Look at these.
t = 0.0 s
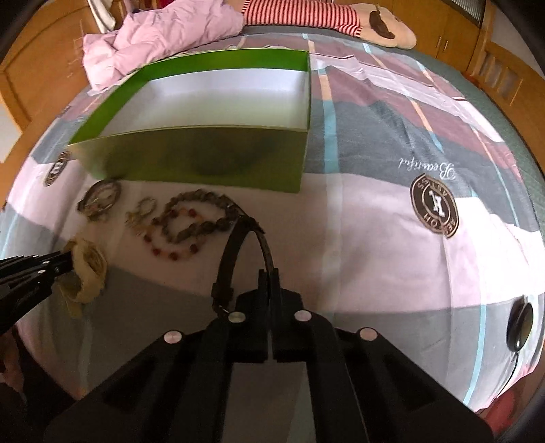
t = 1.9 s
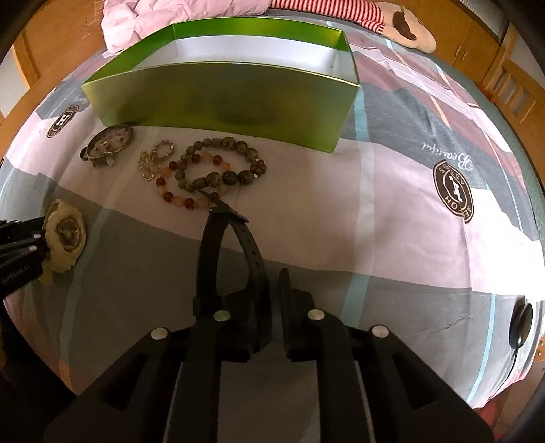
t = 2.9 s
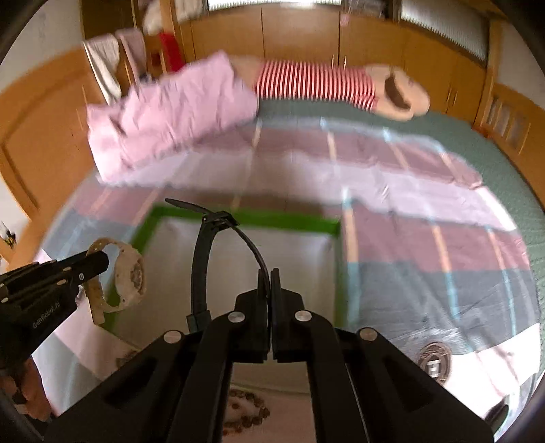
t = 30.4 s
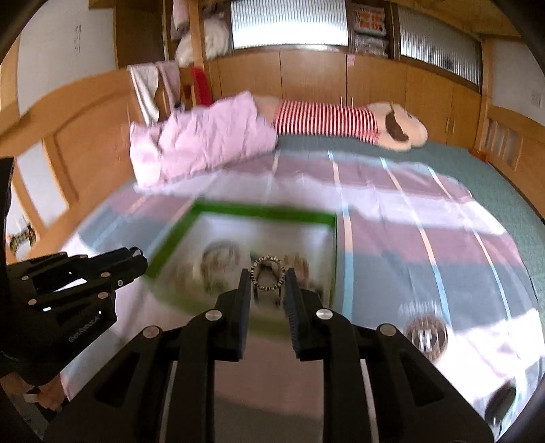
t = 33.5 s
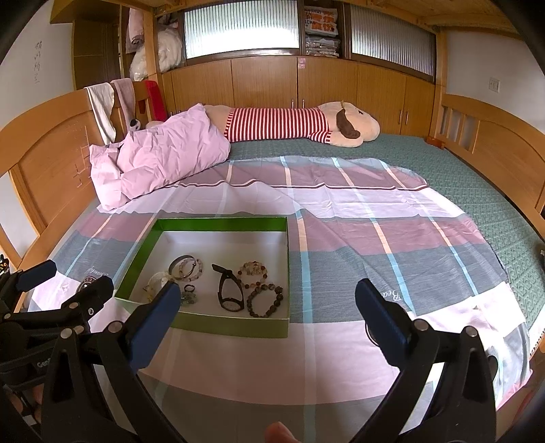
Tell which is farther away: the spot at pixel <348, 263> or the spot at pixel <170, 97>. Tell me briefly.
That would be the spot at pixel <170, 97>.
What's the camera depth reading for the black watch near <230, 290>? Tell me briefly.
Estimated at 13.8 inches.
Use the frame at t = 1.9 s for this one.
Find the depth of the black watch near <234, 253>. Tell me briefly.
Approximately 5.3 inches.
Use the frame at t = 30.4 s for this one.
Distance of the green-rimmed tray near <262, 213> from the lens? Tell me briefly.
Close to 15.2 inches.
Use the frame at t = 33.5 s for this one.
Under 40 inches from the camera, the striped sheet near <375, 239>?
yes
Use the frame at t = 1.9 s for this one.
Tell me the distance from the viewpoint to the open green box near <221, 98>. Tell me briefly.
About 5.6 inches.
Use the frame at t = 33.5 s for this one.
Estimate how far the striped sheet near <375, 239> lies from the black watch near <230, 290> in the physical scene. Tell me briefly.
About 12.9 inches, straight-line.
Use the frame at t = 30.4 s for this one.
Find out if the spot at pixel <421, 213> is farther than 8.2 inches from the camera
yes
